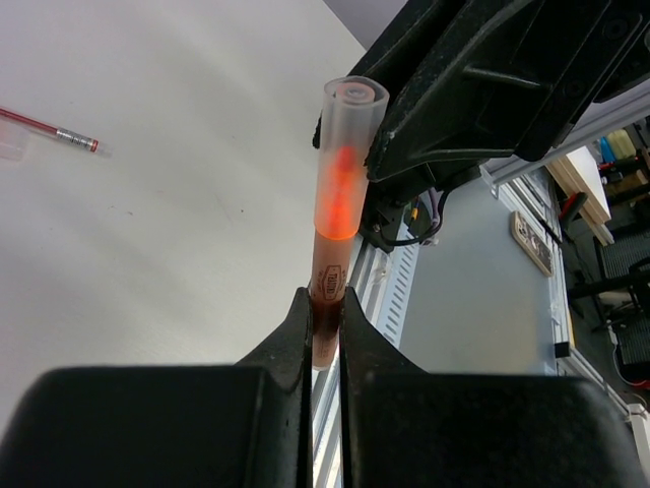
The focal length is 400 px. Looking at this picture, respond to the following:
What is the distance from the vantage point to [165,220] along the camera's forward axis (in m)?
0.311

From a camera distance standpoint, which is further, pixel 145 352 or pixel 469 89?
pixel 145 352

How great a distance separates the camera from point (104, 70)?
1.049 ft

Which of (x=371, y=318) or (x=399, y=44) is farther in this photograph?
(x=371, y=318)

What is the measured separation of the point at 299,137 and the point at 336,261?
368 millimetres

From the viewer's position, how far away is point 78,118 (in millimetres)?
293

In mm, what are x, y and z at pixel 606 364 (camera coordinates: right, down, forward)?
(2390, 1027, 3406)

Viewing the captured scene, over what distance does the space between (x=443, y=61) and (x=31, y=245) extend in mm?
265

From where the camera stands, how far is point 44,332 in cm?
23.5

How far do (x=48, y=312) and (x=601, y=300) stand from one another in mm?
4499

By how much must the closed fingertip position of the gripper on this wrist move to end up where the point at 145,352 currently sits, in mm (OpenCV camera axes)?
(-124, 54, 119)

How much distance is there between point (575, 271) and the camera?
3.705 meters

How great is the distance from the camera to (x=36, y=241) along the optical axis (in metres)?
0.248

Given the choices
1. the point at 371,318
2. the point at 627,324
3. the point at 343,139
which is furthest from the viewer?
the point at 627,324

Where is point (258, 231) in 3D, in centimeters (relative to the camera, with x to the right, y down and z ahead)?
(-6.7, -1.3, 36.9)

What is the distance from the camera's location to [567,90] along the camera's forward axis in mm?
127

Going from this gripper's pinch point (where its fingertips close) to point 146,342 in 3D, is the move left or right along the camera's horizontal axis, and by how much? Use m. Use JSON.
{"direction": "left", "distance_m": 0.124}

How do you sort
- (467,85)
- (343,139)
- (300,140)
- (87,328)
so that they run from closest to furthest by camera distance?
1. (343,139)
2. (467,85)
3. (87,328)
4. (300,140)

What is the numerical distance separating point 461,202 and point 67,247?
57.8 cm

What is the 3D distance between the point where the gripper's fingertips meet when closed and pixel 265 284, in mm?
212

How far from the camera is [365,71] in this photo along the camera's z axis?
9.5 centimetres

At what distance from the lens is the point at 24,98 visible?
0.895 ft

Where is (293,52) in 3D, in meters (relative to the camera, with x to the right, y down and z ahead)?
(-0.048, -0.247, 0.506)

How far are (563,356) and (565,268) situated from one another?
3341mm

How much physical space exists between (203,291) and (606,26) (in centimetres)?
28.5

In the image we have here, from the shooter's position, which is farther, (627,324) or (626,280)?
(627,324)

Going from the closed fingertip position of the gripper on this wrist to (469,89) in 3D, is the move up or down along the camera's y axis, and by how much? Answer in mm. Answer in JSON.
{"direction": "up", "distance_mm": 63}
